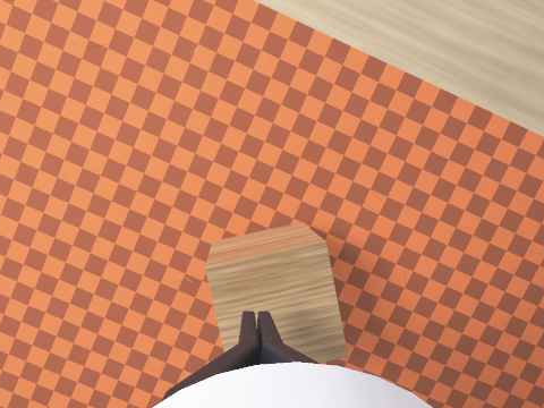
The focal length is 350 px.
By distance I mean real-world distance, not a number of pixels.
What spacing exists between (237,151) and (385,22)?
4.30 inches

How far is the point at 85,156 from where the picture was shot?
0.188 m

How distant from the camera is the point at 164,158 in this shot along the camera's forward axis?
193 mm

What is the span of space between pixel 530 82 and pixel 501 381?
18.0cm

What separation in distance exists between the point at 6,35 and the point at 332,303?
222 millimetres

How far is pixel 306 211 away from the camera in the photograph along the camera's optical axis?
20.6cm

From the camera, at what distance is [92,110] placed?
186mm

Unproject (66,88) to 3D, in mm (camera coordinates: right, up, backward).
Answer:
(-116, 65, -183)

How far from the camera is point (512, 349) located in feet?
0.749

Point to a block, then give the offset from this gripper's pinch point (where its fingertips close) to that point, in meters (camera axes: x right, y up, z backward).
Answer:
[279, 287], offset (0.009, 0.012, -0.022)

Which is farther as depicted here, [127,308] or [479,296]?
[479,296]

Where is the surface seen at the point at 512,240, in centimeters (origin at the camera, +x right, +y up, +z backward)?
(14.1, -2.2, -22.1)

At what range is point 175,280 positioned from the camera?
201 millimetres

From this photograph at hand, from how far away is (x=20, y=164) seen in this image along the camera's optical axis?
0.606 feet

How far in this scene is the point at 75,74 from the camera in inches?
7.21

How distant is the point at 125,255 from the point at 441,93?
0.205 meters
